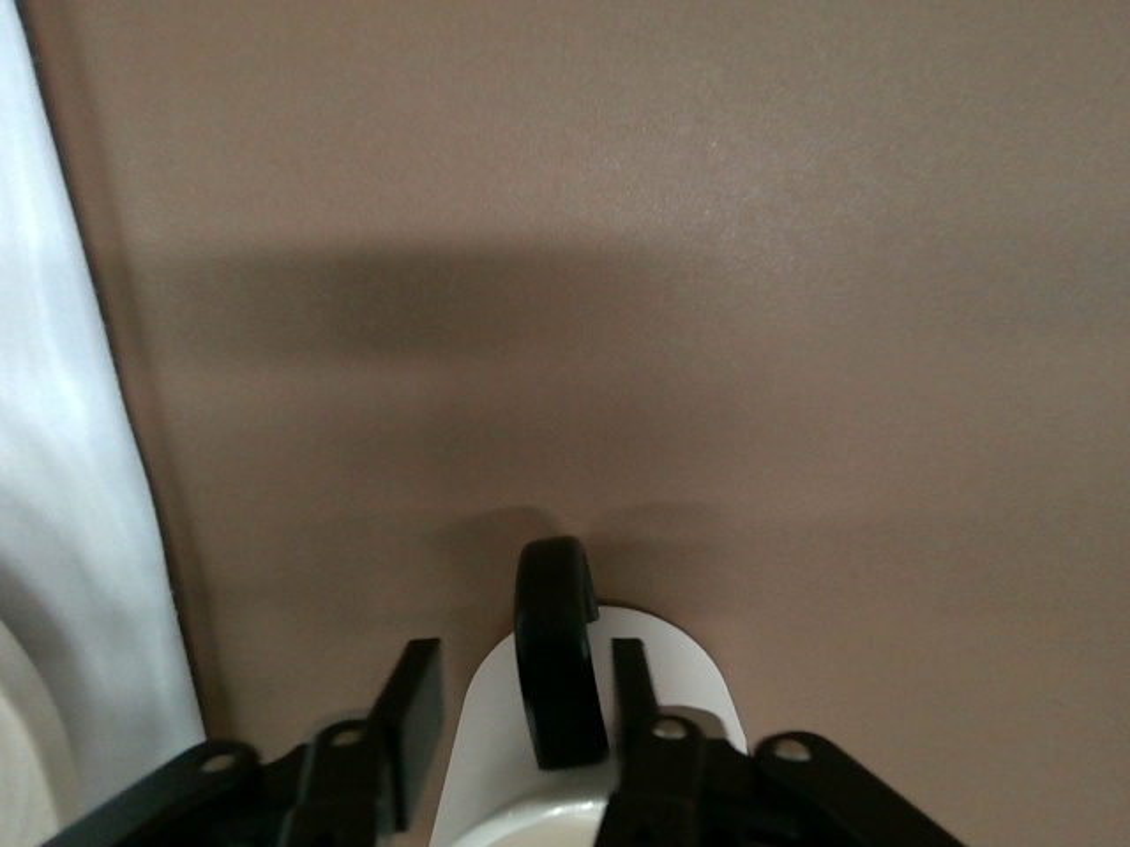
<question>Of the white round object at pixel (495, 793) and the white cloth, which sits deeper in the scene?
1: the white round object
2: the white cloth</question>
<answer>2</answer>
